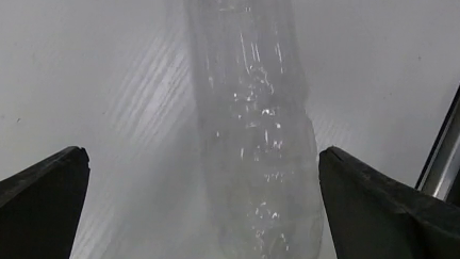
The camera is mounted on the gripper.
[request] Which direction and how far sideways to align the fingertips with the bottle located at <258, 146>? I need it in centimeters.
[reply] Around 2.5 centimeters to the right.
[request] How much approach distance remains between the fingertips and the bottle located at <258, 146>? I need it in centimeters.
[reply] 3.5 centimeters in the pointing direction.
